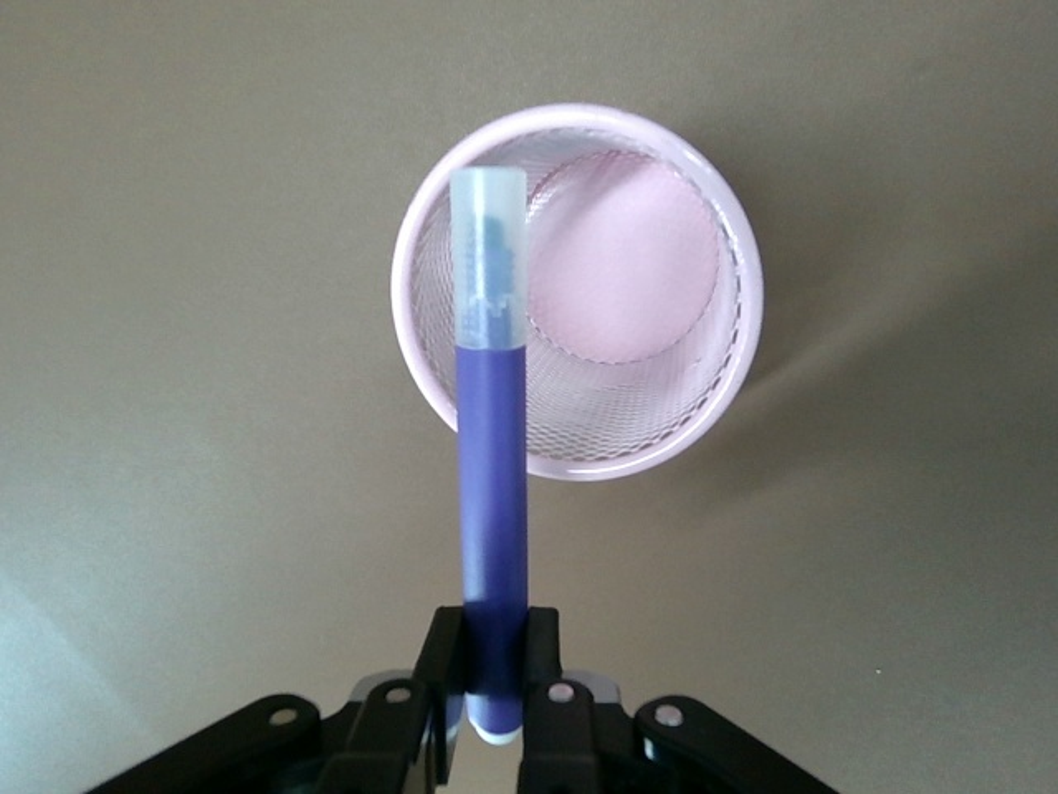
Longest side of the purple pen — how long? Answer in cm.
13.2 cm
Set the gripper width for the purple pen: how wide is it? Answer in cm.
1.5 cm
